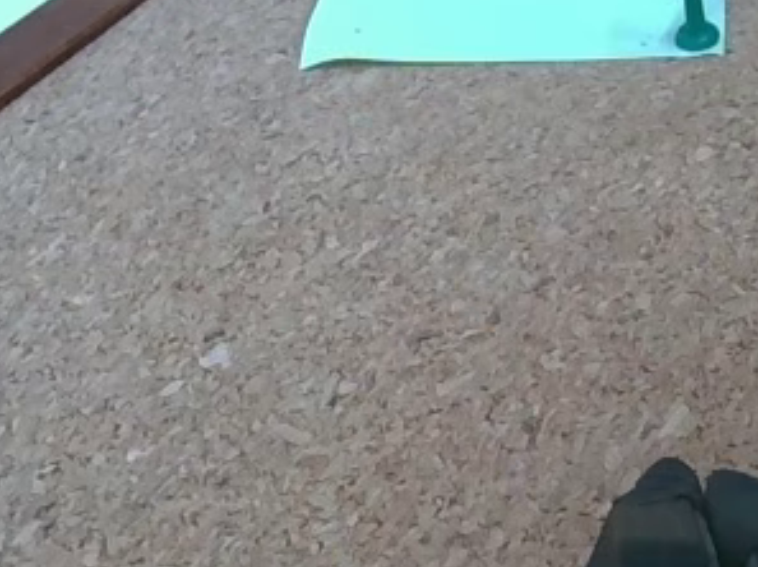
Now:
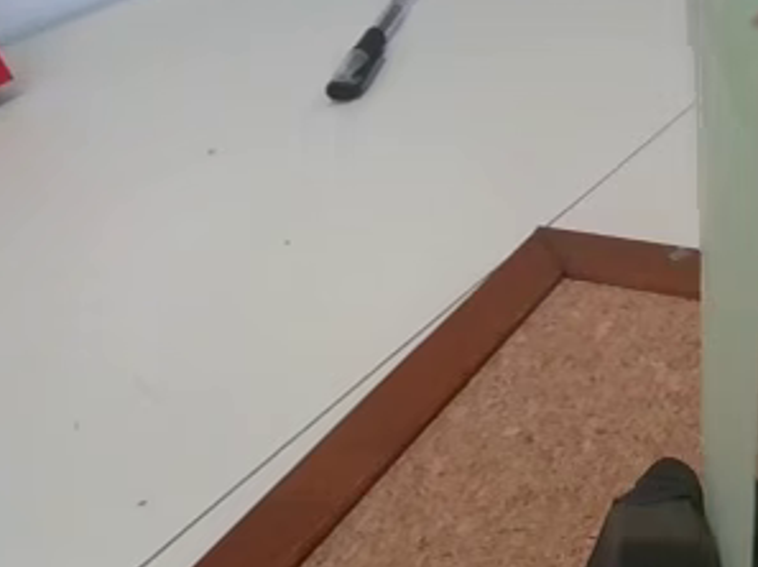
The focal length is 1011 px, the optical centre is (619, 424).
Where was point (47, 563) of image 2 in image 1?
out of view
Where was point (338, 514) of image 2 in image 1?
[108, 17]
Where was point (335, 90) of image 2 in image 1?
out of view
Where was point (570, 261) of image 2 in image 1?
out of view
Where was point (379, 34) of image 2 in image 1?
out of view
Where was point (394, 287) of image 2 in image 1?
out of view
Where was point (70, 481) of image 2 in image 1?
out of view
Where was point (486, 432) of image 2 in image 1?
out of view
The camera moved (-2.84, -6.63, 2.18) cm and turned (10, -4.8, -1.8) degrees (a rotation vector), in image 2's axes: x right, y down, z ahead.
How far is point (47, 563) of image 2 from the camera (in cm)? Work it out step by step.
In image 1: out of view, so can't triangulate
Depth ≈ 21.8 cm
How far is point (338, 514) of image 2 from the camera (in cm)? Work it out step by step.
In image 1: (108, 17)
Lens distortion: too large to triangulate
Depth ≈ 19.8 cm
